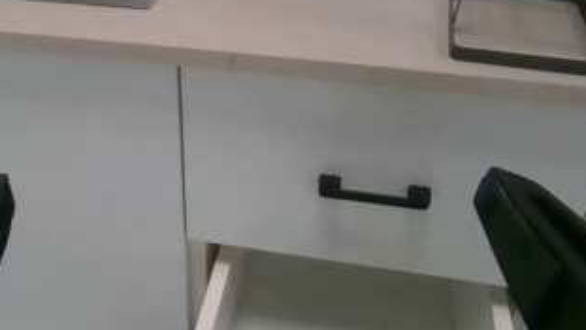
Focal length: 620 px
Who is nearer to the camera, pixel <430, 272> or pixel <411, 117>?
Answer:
Pretty sure it's pixel <411, 117>.
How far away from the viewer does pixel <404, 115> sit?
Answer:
About 55.8 cm.
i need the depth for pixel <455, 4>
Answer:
Maybe 61.8 cm.
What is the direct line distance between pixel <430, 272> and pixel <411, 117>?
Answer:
It comes to 18.5 cm.
